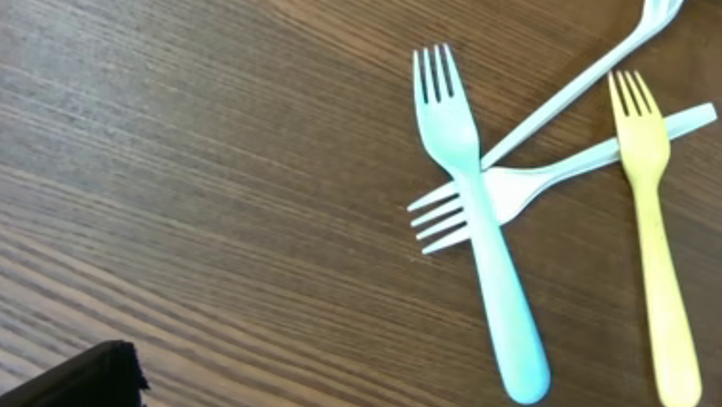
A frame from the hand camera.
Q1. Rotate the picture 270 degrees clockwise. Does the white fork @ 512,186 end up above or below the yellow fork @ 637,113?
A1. Below.

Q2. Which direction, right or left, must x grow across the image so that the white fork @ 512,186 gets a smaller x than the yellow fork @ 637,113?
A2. Right.

